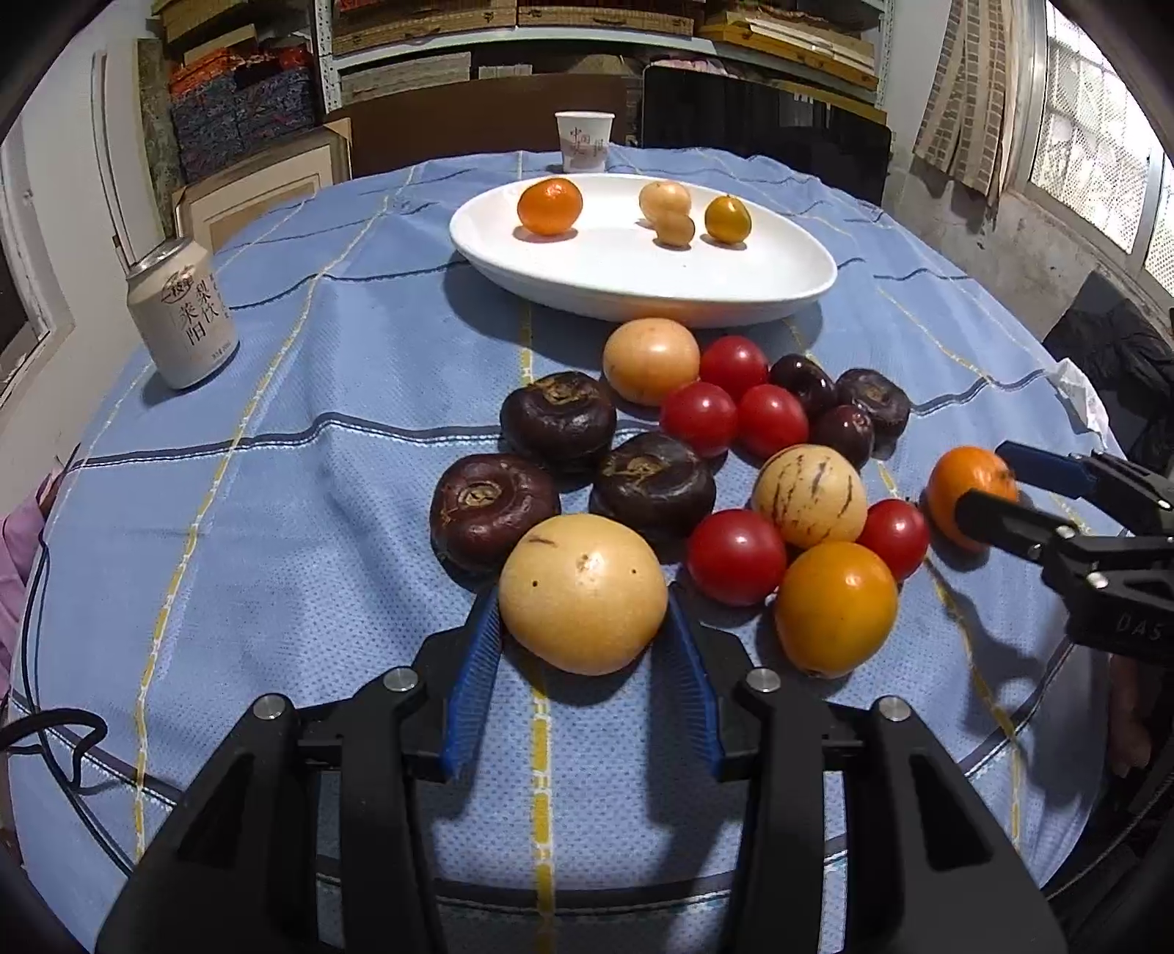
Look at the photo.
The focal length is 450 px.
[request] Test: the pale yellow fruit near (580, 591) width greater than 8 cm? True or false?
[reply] False
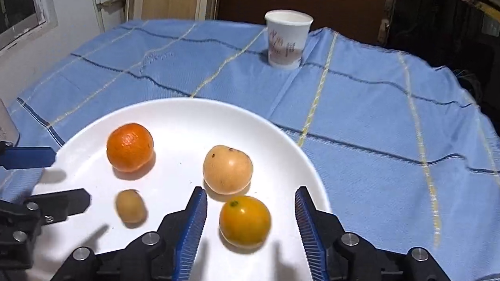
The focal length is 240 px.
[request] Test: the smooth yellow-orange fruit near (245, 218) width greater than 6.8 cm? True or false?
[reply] False
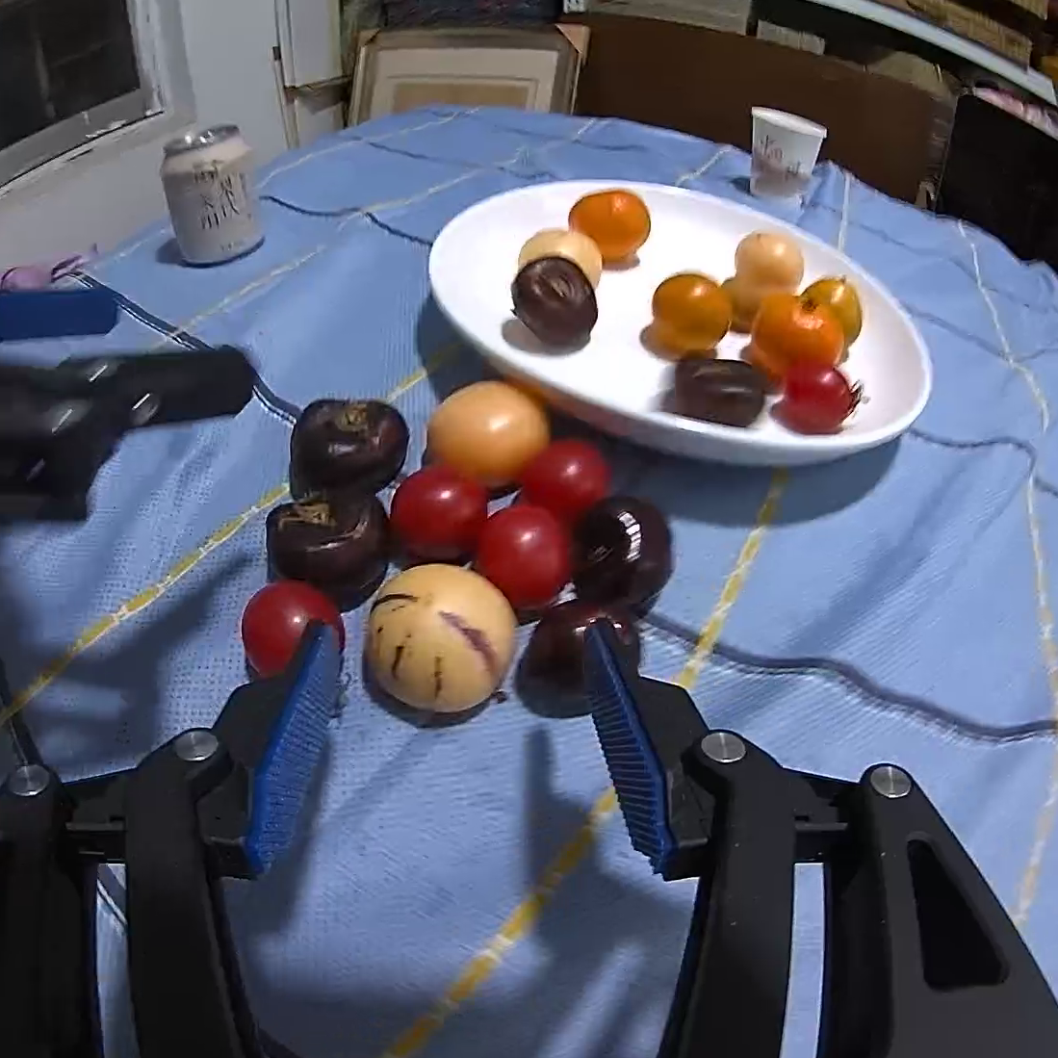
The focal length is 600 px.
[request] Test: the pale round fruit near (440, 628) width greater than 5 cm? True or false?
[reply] False
